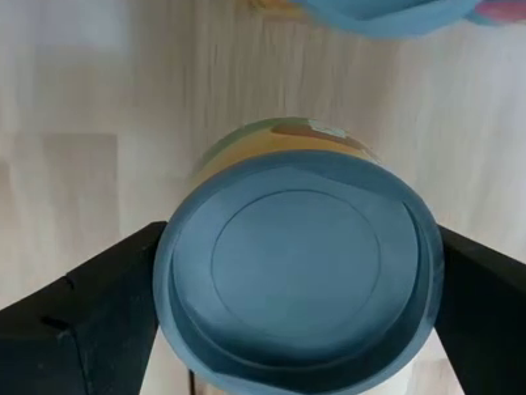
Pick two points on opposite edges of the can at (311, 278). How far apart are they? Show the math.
Real span: about 6.0 cm
Edges: (180, 204), (422, 342)
Apparent span = sqrt((422 - 180)^2 + (342 - 204)^2) = 279 px
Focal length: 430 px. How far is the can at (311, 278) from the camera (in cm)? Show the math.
Depth = focal length * real span / apparent span = 430 * 6.0 / 279 = 9.2 cm
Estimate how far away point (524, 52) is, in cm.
16.0
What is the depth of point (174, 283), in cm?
9.3
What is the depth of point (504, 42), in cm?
15.7
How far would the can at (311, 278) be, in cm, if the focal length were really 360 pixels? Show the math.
Depth = focal length * real span / apparent span = 360 * 6.0 / 279 = 7.7 cm
